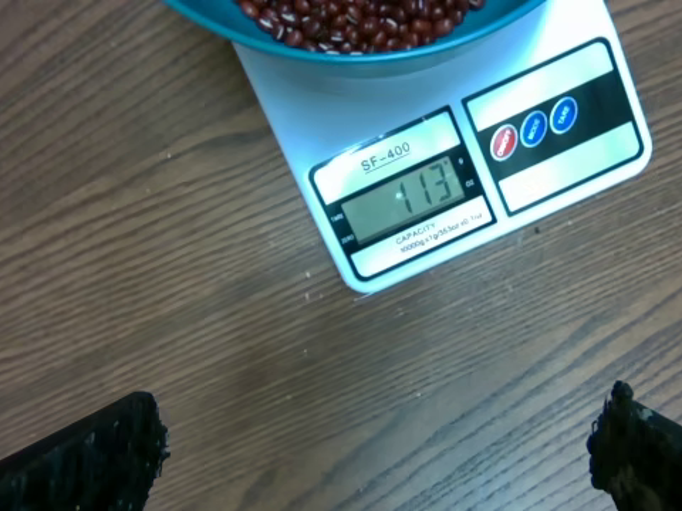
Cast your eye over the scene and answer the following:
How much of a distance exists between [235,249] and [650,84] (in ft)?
0.70

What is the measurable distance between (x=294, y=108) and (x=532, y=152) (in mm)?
106

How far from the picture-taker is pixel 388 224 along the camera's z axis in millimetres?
206

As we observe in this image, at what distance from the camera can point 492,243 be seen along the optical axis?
0.712 ft

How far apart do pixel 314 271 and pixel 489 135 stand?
10.3 cm

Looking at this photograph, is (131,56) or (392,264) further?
(131,56)

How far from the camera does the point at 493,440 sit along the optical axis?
0.22 metres

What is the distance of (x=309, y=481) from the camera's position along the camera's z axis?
0.23m

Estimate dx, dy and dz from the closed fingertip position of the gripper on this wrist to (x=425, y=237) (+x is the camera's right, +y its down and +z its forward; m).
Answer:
(0.029, -0.042, 0.111)

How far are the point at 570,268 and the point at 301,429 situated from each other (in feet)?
0.51

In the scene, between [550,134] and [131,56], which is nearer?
[550,134]

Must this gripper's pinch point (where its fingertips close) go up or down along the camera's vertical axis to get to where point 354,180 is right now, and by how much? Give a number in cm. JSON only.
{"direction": "up", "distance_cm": 6.7}

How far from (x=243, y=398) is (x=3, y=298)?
5.02 inches

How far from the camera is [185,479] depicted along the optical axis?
0.784ft

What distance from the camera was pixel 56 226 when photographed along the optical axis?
0.24 metres

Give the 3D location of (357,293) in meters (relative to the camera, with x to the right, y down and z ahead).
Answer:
(0.008, 0.018, 0.225)

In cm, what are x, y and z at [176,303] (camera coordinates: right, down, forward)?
(-7.9, 2.3, 23.4)

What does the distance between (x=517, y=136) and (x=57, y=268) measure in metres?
0.23

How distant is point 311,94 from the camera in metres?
0.20

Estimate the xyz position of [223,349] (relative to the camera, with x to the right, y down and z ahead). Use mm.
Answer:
(-57, 46, 233)

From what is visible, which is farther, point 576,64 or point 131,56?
point 131,56

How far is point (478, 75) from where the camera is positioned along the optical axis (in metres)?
0.19

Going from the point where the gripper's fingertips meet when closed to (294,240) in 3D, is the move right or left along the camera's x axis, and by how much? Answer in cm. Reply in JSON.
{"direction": "left", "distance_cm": 3.1}

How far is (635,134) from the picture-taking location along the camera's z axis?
192 millimetres

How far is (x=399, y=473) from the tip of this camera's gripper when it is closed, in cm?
15.4
